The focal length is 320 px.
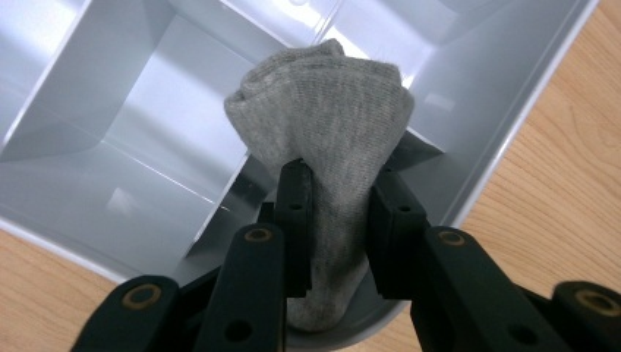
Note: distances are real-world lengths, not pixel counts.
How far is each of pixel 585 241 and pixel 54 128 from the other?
0.282 meters

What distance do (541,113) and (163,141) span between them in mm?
207

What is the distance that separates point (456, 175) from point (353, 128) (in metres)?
0.043

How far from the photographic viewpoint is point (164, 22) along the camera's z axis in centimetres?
13.7

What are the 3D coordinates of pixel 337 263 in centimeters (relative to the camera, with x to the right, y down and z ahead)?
(0.8, 2.5, 9.1)

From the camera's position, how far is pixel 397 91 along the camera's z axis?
0.085m

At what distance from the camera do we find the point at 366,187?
9.0 cm

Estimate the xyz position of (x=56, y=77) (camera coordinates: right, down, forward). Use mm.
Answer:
(-77, -30, 96)

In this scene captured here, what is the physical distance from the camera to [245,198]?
0.514 ft

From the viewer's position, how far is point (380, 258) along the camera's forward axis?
0.270 ft

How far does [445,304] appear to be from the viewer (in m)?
0.059

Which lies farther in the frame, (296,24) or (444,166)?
(296,24)

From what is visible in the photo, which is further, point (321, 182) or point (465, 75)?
point (465, 75)

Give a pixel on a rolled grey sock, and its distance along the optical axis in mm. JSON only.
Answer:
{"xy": [330, 118], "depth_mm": 86}

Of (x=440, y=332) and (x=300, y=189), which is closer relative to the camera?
(x=440, y=332)

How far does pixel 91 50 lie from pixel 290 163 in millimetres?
76

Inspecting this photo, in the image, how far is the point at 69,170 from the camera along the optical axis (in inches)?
4.41

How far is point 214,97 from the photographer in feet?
0.495
